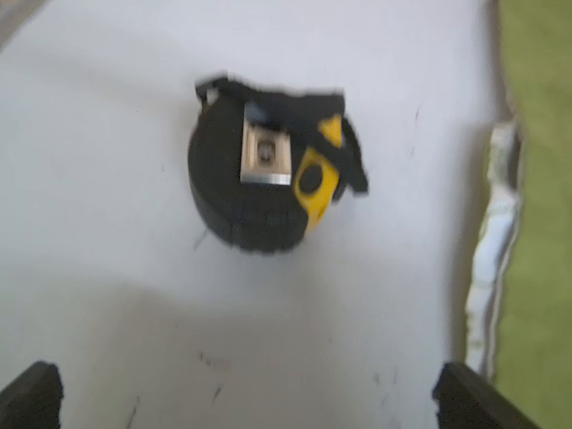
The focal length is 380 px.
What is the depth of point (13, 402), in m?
0.077
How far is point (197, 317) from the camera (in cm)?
14.5
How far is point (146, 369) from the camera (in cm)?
13.5
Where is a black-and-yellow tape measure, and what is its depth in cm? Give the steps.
Pixel: (276, 150)
Endpoints: (188, 157), (367, 180)
Span in pixels = √((367 − 188)² + (180 − 157)²) = 180 px
Actual span ≈ 7.2 cm
Depth = focal length × actual span / span in pixels = 380 × 7.2 / 180 = 15.2 cm
